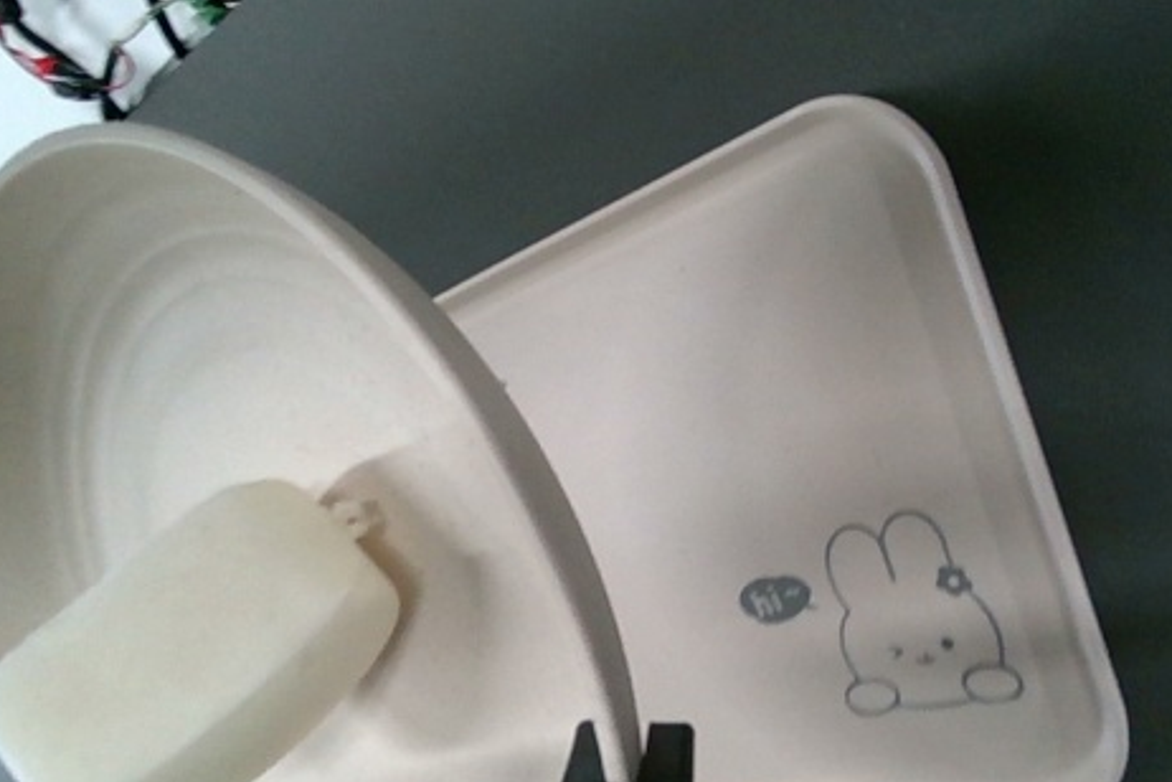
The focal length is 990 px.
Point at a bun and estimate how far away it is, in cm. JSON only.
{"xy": [191, 661], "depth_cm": 18.1}
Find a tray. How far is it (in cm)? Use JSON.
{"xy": [724, 420], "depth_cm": 31.9}
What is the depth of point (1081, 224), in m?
0.252
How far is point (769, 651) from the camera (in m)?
0.329
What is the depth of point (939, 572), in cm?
29.1
